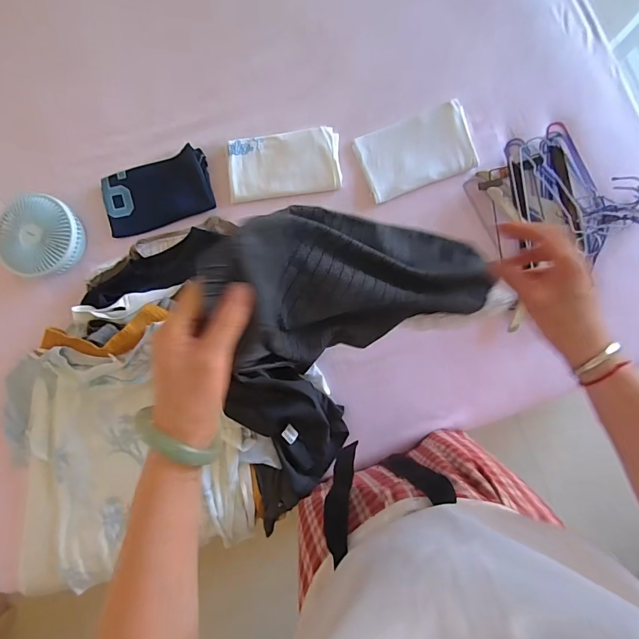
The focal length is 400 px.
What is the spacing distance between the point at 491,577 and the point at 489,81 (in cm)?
98.8

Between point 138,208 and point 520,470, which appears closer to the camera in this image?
point 138,208

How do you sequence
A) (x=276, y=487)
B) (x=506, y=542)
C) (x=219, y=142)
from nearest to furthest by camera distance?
(x=506, y=542)
(x=276, y=487)
(x=219, y=142)

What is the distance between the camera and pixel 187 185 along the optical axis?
34.44 inches

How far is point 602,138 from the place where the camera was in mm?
874

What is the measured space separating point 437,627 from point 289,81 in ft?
3.244

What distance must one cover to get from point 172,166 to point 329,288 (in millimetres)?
668

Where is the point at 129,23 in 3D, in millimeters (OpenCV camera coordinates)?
(-449, -698, 938)

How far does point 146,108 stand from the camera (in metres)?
0.944

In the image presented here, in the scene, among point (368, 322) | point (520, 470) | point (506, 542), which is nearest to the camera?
point (506, 542)

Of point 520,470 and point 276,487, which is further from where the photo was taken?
point 520,470

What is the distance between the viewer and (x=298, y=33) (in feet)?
2.862

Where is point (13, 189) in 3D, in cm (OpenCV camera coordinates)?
(-72.5, -30.9, 94.1)

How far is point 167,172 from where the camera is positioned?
34.41 inches

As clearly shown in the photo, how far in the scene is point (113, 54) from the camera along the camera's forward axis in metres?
0.945

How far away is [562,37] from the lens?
87.7 cm

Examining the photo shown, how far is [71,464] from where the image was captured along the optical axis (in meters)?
0.886

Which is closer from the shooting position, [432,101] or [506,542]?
[506,542]

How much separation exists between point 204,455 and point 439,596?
17.1 centimetres

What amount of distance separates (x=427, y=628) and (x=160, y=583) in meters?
0.180

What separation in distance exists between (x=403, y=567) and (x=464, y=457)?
0.351 metres

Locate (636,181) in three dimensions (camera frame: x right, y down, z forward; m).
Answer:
(0.656, -0.287, 0.824)

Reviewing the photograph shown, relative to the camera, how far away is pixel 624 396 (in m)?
0.334
